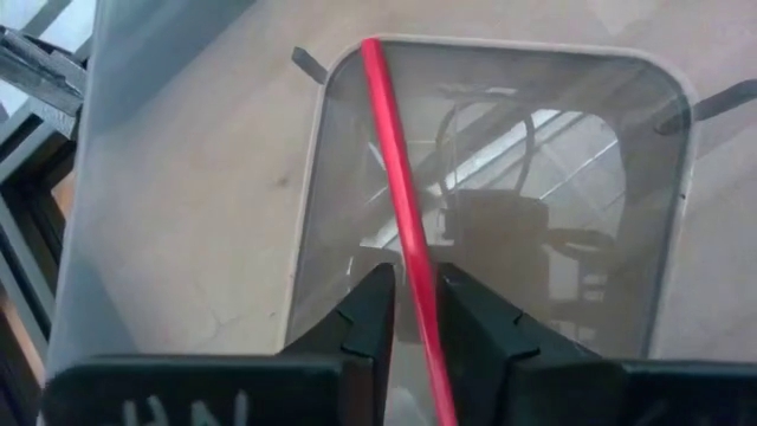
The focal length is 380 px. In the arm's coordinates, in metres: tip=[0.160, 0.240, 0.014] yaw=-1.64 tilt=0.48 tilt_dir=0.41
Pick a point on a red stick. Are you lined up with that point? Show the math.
Red stick: pixel (401, 213)
Where the gripper would land: (421, 280)
Gap right in the image: about -0.006 m
Gap up in the image: about 0.021 m
Image right, in the arm's axes = (cos(yaw), sin(yaw)) = (cos(-1.64), sin(-1.64)) = (-0.069, -0.998)
Image up, in the arm's axes = (-sin(yaw), cos(yaw)) = (0.998, -0.069)
Move = gap right * image right + gap up * image up = -0.006 * (-0.069, -0.998) + 0.021 * (0.998, -0.069) = (0.021, 0.005) m
Target = tip + move = (0.160, 0.240) + (0.021, 0.005) = (0.181, 0.245) m
Distance to move = sqrt(0.021^2 + 0.005^2) = 0.022 m
Lined up (within 0.02 m)? 0.022 >= 0.02, so no
